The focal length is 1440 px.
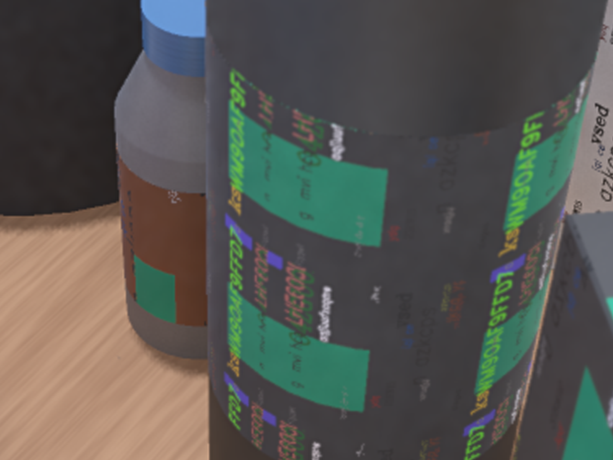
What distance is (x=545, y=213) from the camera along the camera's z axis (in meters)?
0.322

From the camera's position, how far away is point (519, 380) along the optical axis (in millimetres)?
368

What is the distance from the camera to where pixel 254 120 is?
0.302m

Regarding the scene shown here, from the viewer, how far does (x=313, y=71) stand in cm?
28.2

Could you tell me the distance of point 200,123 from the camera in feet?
1.274

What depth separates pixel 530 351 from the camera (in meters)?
0.367

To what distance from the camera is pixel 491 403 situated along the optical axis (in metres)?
0.359

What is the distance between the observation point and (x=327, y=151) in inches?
11.55

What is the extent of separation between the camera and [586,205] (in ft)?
1.486
